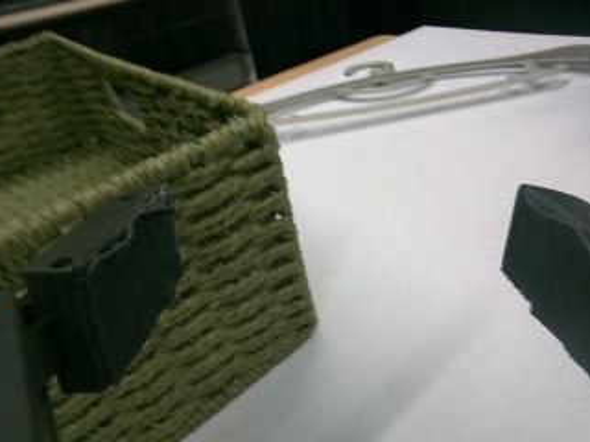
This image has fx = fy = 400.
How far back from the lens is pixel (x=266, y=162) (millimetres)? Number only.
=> 154
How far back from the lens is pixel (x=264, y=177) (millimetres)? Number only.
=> 154
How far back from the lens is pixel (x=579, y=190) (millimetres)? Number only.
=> 276
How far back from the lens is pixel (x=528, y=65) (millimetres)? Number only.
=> 458
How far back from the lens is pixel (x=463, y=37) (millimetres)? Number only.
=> 673
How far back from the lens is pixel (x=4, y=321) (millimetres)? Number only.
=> 64
